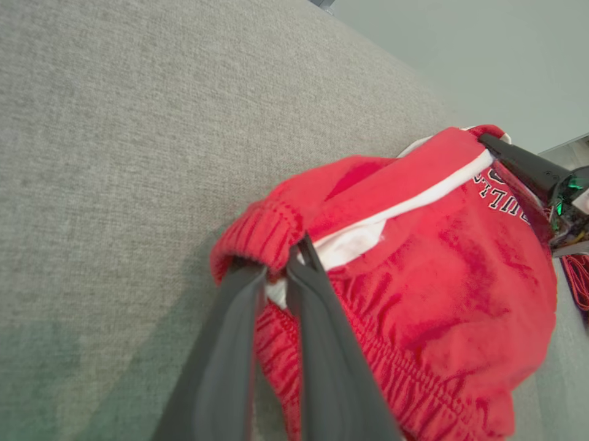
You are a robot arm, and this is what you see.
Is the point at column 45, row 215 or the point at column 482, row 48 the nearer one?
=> point at column 45, row 215
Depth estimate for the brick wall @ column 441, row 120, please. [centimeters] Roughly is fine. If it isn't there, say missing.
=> missing
